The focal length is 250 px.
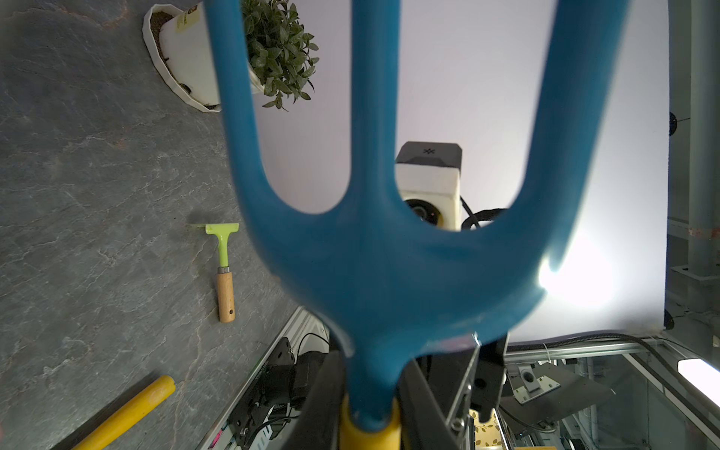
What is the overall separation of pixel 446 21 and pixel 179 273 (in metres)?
0.701

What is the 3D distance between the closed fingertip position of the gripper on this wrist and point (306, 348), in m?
0.654

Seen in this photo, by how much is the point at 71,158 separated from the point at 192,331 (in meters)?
0.250

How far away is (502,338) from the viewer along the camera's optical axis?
0.389ft

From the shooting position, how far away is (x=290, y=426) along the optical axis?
6.4cm

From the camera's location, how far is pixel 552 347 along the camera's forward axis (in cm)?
68.7

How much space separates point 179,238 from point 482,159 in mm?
638

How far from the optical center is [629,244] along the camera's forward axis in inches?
24.08

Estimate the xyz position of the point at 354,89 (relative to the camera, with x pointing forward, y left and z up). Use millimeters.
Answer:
(67, 2, 33)

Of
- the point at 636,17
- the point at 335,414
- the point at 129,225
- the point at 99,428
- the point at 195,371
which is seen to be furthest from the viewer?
the point at 636,17

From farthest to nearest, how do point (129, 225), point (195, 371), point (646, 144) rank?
point (646, 144)
point (195, 371)
point (129, 225)

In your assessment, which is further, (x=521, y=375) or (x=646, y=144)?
(x=521, y=375)

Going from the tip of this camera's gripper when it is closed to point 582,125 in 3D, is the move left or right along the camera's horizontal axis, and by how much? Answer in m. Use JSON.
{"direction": "right", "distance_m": 0.052}

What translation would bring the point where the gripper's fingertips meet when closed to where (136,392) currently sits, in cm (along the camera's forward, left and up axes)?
(20.1, 26.6, -13.7)

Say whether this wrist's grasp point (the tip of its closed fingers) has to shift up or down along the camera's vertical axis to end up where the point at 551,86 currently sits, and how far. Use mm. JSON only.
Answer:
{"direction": "up", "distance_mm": 81}

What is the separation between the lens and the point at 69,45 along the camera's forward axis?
0.977ft

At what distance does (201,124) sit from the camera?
0.468 m

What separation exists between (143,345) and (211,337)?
10.2cm

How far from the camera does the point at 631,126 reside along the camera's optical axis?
556mm

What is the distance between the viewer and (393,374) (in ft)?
0.245

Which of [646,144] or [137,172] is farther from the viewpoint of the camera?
[646,144]

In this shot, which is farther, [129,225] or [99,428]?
[129,225]

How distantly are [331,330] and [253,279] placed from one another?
0.502 metres

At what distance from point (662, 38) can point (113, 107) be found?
0.979m

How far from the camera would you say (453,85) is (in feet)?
1.939

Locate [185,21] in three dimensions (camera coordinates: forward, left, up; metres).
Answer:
(0.394, 0.277, 0.293)

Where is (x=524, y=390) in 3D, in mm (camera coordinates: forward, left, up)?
(659, -420, -412)
